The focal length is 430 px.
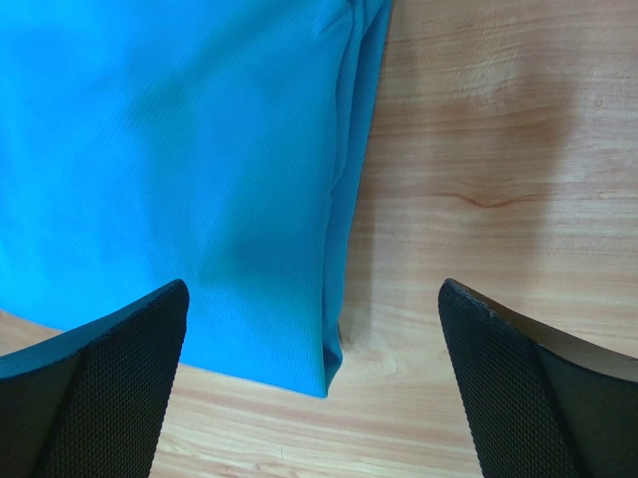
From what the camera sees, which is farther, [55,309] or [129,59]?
[55,309]

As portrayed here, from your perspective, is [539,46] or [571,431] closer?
[571,431]

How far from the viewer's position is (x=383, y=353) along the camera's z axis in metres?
0.204

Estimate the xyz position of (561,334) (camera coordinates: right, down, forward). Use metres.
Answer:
(0.055, 0.022, 0.097)

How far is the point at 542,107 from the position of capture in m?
0.144

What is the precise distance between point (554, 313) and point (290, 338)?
107mm

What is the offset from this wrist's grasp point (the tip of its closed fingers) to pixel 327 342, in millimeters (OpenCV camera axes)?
(5, 28, 34)

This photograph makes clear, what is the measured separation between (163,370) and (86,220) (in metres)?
0.104

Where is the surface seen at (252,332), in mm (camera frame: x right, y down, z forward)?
(-28, 39, 180)

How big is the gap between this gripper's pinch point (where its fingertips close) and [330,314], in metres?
0.036

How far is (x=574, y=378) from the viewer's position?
0.073 m

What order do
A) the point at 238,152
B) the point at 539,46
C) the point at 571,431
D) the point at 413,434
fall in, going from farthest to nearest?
the point at 413,434 → the point at 238,152 → the point at 539,46 → the point at 571,431

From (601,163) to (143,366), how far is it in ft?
0.520

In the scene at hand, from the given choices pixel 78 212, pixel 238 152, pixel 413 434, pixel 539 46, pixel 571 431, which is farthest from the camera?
pixel 413 434

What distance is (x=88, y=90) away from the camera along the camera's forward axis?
18.1 cm

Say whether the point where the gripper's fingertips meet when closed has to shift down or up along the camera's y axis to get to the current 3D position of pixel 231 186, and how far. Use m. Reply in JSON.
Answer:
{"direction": "up", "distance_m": 0.037}

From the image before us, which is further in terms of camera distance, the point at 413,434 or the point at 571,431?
the point at 413,434

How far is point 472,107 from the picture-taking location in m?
0.151

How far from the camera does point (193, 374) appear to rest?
0.253 m

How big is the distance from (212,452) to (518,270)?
222 mm

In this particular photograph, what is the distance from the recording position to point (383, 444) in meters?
0.228

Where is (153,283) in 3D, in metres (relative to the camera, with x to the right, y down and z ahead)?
(-0.074, 0.020, 0.191)

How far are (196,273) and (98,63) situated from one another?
0.096m

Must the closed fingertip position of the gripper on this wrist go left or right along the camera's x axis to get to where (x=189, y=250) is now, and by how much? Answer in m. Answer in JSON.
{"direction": "left", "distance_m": 0.054}

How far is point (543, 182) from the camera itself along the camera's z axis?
15.3cm

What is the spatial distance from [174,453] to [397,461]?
156mm

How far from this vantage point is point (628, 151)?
0.465ft
